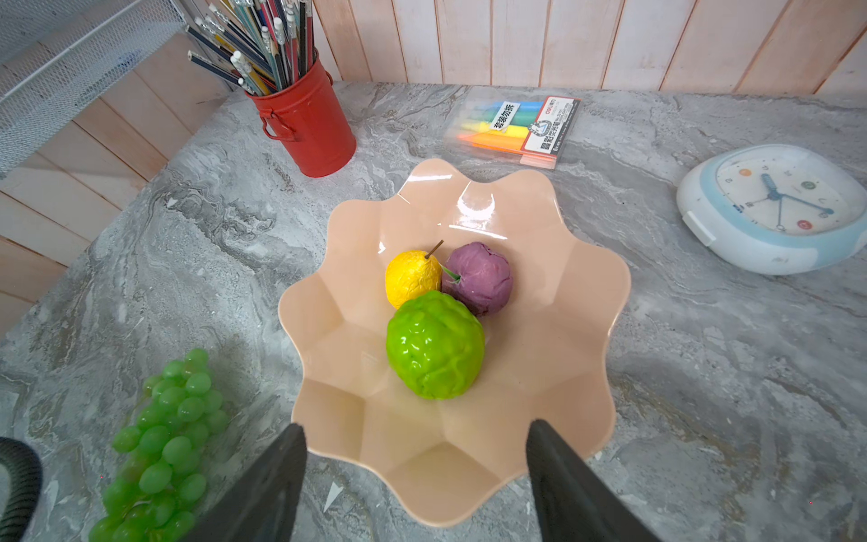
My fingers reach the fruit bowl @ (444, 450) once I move 0.9 inches right, 4.2 inches down and 2.6 inches forward.
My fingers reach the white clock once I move 10.5 inches right, 0.9 inches up and 6.0 inches forward.
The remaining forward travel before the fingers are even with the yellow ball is 6.1 inches.
